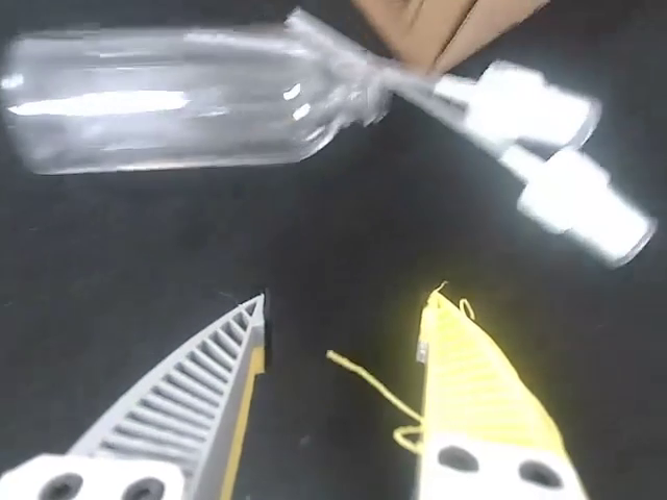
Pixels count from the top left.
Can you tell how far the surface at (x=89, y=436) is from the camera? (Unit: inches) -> 3.2 in
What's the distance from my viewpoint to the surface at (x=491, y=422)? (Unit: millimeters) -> 87 mm
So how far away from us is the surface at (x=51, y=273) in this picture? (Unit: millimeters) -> 166 mm
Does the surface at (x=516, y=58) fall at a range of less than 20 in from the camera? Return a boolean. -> true
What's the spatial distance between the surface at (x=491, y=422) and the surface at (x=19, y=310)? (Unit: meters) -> 0.154 m
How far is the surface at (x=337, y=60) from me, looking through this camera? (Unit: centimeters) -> 18.6 cm
